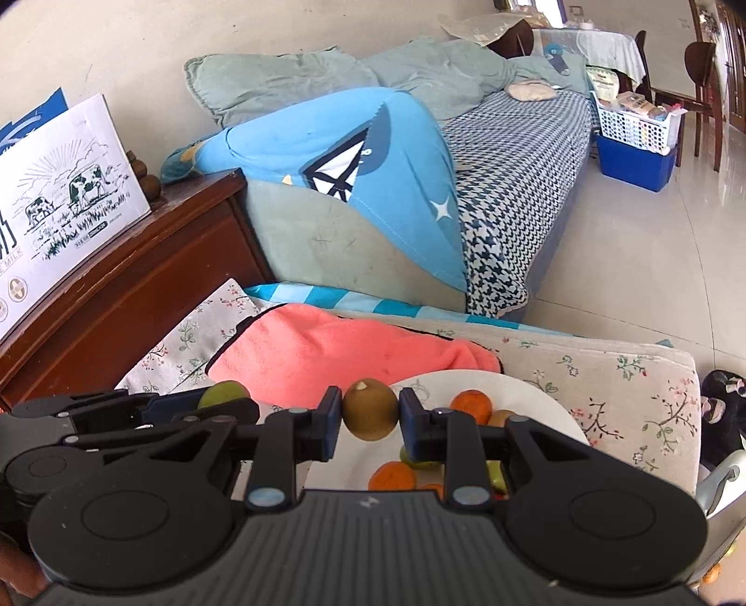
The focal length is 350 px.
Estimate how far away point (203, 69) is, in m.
0.59
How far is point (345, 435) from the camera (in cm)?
26.5
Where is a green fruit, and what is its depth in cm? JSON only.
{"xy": [224, 394], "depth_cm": 18.8}
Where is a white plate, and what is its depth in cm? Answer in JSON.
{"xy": [522, 396], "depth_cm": 24.8}
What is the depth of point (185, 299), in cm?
44.5
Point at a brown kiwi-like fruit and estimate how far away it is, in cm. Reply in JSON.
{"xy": [371, 409], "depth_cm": 12.9}
